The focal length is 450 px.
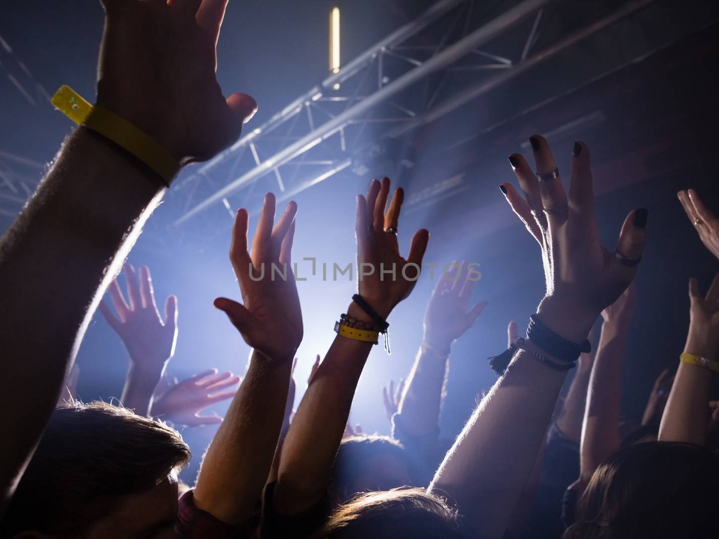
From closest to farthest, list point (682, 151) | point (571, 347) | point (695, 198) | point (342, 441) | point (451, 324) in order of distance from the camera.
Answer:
point (571, 347), point (695, 198), point (342, 441), point (451, 324), point (682, 151)

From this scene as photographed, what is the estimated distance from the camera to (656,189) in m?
3.75

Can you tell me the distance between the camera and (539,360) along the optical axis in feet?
3.35

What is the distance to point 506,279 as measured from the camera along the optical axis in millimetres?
4830

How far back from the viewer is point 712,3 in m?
2.99

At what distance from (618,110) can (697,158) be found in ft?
2.35

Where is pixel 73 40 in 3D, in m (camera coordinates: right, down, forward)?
(-2.64, -2.11, 4.14)

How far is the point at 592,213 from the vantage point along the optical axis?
959 mm

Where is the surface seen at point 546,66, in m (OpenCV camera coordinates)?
(1.63, -1.76, 3.87)

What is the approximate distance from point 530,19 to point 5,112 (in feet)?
17.7

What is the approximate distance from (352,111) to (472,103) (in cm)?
119

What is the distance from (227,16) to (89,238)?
4045 mm

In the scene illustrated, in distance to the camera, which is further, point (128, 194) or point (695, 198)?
point (695, 198)

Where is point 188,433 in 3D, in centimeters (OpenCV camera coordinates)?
(-165, 158, 433)

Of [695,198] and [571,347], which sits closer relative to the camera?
[571,347]

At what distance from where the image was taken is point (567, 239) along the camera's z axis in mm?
985

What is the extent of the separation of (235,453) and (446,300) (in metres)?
1.97

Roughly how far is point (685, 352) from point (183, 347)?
7.50m

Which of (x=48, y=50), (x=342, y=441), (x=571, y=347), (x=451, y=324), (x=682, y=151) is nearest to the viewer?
(x=571, y=347)

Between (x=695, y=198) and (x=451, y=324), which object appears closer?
(x=695, y=198)

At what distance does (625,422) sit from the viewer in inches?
115

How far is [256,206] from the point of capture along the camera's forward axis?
18.9 feet

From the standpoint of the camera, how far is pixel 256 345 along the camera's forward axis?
974 millimetres
